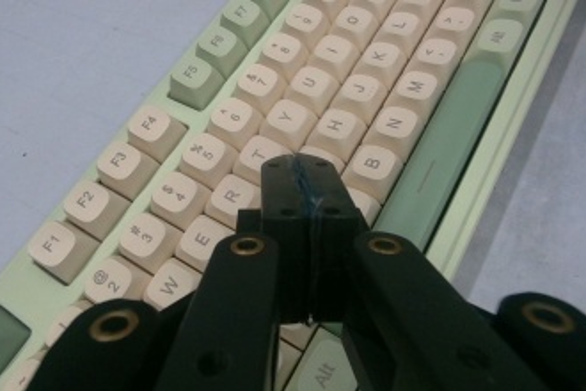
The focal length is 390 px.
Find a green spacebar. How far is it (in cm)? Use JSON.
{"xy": [412, 208], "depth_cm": 12.5}
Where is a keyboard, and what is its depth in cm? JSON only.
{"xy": [384, 86], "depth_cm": 15.1}
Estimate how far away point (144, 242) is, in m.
0.132
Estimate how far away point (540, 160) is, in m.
0.154
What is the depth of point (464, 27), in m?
0.153
